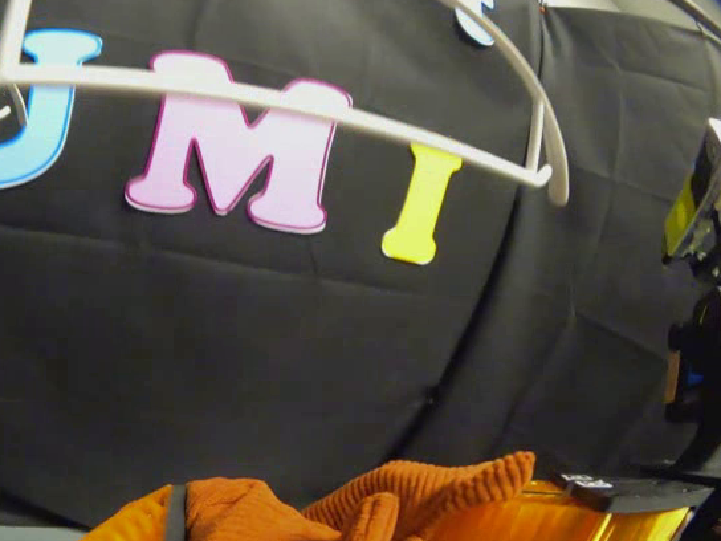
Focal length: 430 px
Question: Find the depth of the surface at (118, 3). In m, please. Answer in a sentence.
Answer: From where the picture was taken, the surface at (118, 3) is about 0.471 m away.

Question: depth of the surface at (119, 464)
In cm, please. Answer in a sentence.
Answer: The surface at (119, 464) lies at roughly 68.3 cm from the camera.

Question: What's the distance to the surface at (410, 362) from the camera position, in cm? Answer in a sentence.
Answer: The distance between the lens and the surface at (410, 362) is 99.8 cm.

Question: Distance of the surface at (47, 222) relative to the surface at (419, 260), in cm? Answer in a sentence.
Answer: The distance of the surface at (419, 260) from the surface at (47, 222) is about 71.6 cm.

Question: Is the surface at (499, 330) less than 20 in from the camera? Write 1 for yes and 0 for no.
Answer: 0

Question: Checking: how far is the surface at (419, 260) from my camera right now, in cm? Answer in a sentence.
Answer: Along the camera's viewing axis, the surface at (419, 260) is 90.8 cm out.

